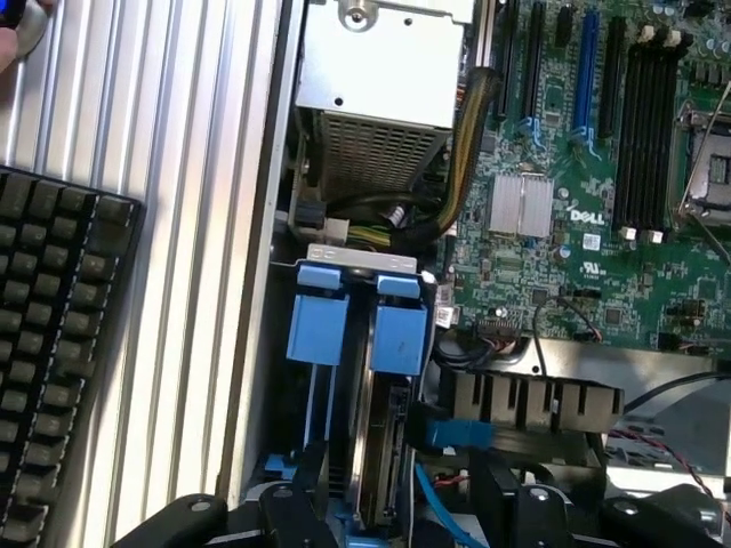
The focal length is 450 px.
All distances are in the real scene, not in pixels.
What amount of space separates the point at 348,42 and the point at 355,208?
0.10 meters

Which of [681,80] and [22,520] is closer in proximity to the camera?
[22,520]

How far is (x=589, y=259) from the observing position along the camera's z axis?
1.075 feet

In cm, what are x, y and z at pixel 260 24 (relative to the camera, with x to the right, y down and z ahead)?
(-7.9, -19.4, 34.0)

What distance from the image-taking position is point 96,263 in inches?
11.44

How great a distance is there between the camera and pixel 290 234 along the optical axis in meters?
0.19

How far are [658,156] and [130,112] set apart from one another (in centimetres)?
39.4

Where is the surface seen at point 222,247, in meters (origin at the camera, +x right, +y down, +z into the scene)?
(-0.106, -0.024, 0.333)

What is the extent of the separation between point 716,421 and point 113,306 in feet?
1.27

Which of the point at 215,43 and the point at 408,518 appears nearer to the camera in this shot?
the point at 408,518

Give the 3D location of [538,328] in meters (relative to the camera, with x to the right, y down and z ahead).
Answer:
(0.125, 0.035, 0.322)

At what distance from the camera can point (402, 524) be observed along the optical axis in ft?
0.59

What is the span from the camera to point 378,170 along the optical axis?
0.790 feet

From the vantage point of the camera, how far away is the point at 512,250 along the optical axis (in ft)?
1.06

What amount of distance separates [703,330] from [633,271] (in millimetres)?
70

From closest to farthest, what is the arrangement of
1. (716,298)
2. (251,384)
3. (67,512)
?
(251,384) < (67,512) < (716,298)

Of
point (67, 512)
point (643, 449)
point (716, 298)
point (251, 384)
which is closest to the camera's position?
point (251, 384)

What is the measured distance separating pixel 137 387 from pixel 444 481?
0.23 m

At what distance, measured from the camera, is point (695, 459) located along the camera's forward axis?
0.868ft

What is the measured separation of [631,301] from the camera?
32.9cm

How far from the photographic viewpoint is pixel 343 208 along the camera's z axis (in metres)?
0.24

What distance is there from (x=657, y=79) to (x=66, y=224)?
0.43m
